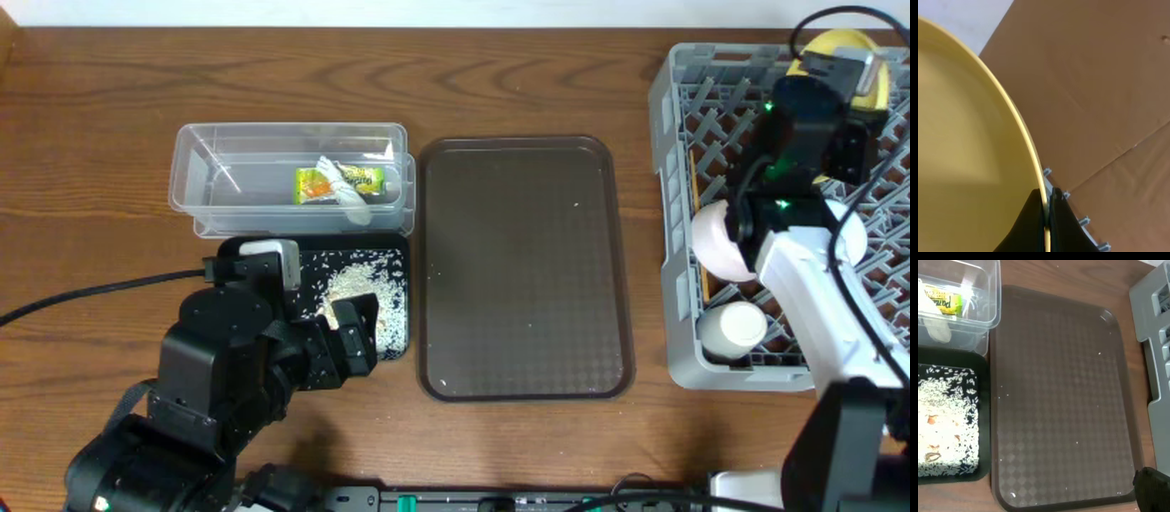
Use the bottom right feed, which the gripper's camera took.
1. Whether the rice at (x=938, y=433) is to the gripper's right.
No
2. Going 4 in along the direction the fingers point: short of the rice at (x=938, y=433) still?
Yes
